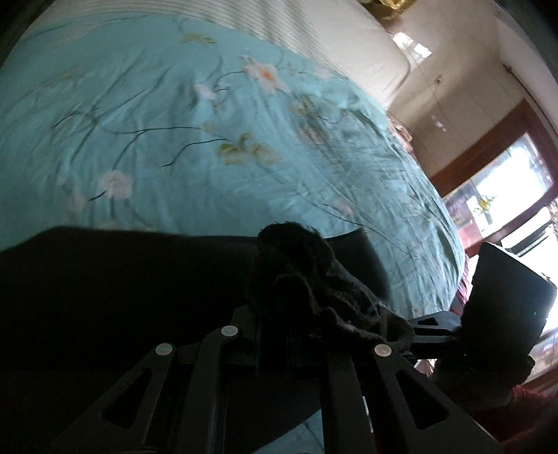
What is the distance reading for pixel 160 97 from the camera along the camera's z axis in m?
0.191

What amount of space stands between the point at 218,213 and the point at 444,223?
0.664m

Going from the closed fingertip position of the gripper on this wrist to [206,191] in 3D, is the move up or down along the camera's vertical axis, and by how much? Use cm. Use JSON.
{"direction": "up", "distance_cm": 7.3}

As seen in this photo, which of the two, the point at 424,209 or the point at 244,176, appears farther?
the point at 424,209

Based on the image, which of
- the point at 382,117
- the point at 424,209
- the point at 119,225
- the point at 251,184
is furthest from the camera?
the point at 382,117

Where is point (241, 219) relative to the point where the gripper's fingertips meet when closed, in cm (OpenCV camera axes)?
(-2.9, -4.8, 5.9)

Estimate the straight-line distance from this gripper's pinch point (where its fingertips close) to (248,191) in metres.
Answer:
0.112

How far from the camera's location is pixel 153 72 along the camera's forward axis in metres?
0.194

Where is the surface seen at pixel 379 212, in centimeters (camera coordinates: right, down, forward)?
(16.6, -3.4, 31.0)

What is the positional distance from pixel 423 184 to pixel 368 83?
17.84 inches

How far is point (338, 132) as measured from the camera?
38.0cm

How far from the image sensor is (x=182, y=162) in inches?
7.07

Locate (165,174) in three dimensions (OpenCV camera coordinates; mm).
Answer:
(-96, -52, 166)

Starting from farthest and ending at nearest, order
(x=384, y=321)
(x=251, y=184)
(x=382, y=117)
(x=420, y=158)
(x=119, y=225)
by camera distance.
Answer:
(x=420, y=158) → (x=382, y=117) → (x=251, y=184) → (x=119, y=225) → (x=384, y=321)

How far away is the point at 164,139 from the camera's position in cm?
17.6

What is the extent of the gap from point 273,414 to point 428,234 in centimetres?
45.2

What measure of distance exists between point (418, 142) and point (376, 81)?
1.350 metres

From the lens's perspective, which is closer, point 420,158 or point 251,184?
point 251,184

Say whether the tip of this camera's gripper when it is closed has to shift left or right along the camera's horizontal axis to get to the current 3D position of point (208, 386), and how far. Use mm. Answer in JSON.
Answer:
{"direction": "left", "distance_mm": 20}

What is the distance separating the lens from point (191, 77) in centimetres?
23.0

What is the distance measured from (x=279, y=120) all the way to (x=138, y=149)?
21.7 cm

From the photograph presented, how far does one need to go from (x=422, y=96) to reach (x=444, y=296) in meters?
1.613

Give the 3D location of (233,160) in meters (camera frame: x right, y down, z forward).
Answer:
(-0.044, -0.078, 0.216)

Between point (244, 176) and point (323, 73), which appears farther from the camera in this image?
point (323, 73)

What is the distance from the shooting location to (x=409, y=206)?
39.3 centimetres

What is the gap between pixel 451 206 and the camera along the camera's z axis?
1.797 metres

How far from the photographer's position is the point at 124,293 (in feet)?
0.337
